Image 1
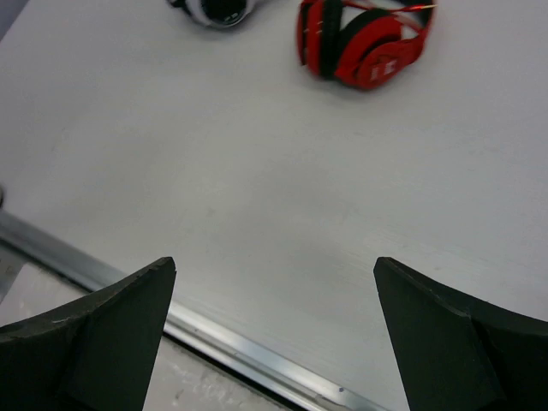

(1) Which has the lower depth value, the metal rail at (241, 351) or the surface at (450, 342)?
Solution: the surface at (450, 342)
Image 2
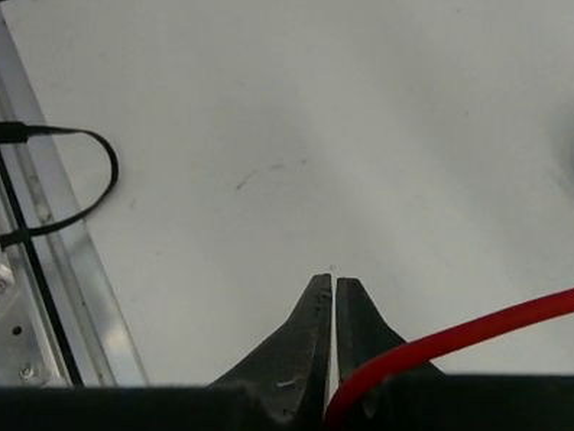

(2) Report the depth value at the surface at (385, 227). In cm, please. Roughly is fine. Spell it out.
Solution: forty-four centimetres
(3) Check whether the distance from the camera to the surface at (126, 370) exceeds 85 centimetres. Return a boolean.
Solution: false
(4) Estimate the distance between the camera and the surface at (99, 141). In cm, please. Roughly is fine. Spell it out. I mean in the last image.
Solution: forty-four centimetres
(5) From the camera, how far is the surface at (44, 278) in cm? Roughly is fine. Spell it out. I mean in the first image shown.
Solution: forty-four centimetres
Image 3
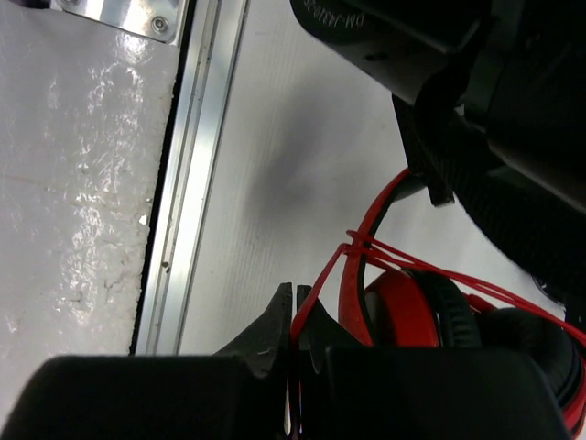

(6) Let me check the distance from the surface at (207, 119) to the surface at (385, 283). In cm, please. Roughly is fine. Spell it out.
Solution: twenty centimetres
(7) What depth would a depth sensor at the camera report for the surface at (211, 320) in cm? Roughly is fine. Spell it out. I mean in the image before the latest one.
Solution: forty-one centimetres
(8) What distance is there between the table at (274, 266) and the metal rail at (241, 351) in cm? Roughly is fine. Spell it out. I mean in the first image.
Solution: ten centimetres
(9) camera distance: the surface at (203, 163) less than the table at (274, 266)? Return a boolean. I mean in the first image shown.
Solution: false
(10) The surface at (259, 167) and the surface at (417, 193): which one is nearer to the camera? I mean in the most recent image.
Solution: the surface at (259, 167)
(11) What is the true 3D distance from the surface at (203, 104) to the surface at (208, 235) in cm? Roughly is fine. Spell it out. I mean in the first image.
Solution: nineteen centimetres
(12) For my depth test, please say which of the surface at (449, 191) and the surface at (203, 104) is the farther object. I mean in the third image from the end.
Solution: the surface at (203, 104)
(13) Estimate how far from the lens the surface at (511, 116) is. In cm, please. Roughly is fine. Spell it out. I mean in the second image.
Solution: forty-nine centimetres
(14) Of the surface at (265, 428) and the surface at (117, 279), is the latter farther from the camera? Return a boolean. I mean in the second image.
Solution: true
